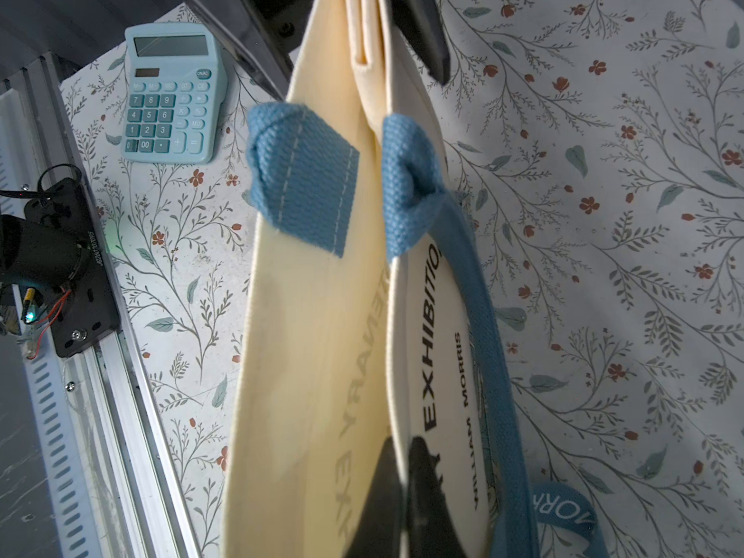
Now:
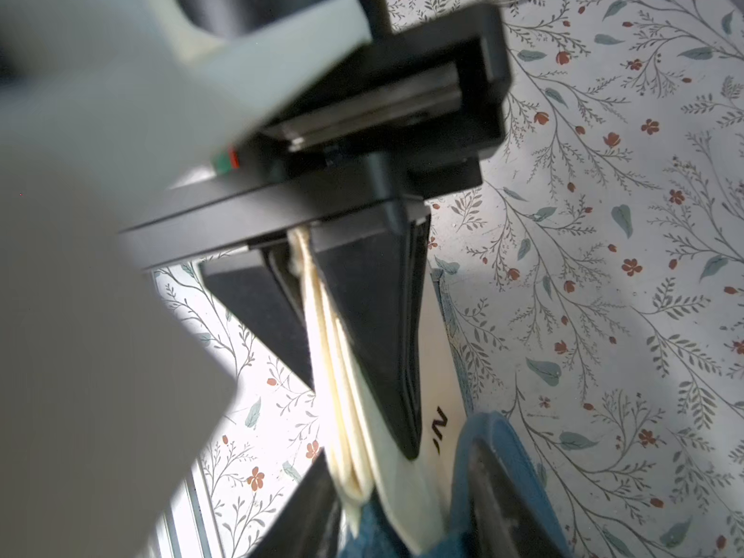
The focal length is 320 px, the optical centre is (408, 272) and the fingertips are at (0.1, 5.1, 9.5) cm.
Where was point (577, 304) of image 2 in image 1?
[537, 247]
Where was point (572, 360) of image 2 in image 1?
[537, 303]
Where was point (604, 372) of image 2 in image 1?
[569, 311]
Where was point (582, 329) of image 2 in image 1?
[544, 272]
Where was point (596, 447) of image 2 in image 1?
[566, 386]
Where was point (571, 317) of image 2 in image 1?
[533, 261]
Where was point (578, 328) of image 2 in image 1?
[540, 271]
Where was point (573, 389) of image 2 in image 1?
[540, 331]
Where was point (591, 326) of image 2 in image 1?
[553, 267]
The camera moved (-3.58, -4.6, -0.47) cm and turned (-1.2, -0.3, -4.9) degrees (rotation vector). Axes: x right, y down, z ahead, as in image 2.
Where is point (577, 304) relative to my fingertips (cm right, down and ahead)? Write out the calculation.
In image 1: (537, 247)
Lens distortion: small, but non-square pixels can throw off triangulation
Estimated depth: about 30.6 cm
Right of the camera: about 16.2 cm
Down from the camera: about 2.8 cm
From the fingertips = (right, down, depth) - fingertips = (16.2, 2.8, 30.6) - (0.1, 5.1, 9.5) = (16.1, -2.3, 21.1) cm
Between the fingers? no
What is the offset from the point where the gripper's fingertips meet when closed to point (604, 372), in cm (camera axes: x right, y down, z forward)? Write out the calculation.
In image 1: (569, 311)
Lens distortion: small, but non-square pixels can throw off triangulation
Estimated depth: about 29.3 cm
Right of the camera: about 18.0 cm
Down from the camera: about 8.5 cm
From the fingertips = (right, down, depth) - fingertips = (18.0, 8.5, 29.3) - (0.1, 5.1, 9.5) = (17.9, 3.4, 19.8) cm
Between the fingers? no
